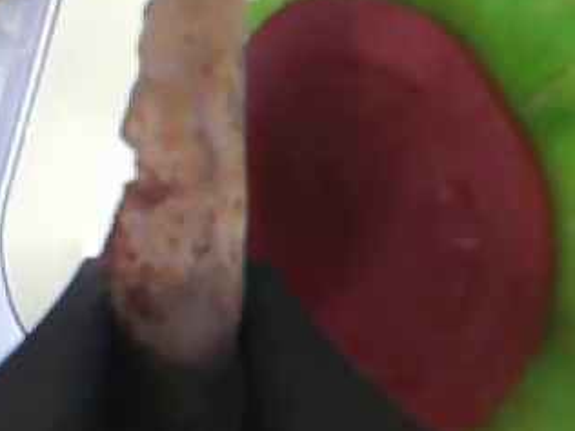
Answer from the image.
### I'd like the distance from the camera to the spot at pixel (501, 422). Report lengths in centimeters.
15.2 centimeters

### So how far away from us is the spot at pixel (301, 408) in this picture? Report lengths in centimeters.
8.3 centimeters

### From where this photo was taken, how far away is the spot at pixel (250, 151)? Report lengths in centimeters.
18.0 centimeters

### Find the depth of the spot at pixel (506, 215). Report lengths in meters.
0.140 meters

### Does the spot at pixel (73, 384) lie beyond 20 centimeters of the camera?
no

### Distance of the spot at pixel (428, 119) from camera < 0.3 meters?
yes

